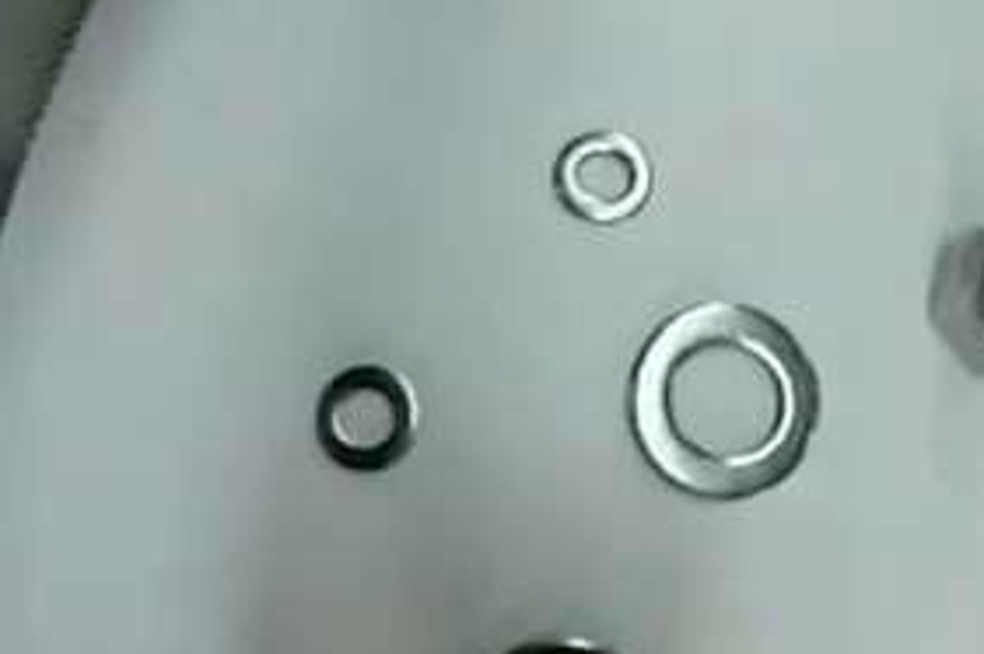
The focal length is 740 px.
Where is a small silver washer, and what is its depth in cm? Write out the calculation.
Pixel: (583, 201)
Edge pixels: (555, 176), (649, 176)
Apparent size = 649 - 555 = 94 px
Physical size: about 1.9 cm
Distance from the camera = focal length * physical size / apparent size = 740 * 1.9 / 94 = 15.0 cm
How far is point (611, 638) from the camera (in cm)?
13.3
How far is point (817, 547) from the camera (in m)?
0.13
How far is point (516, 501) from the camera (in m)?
0.14
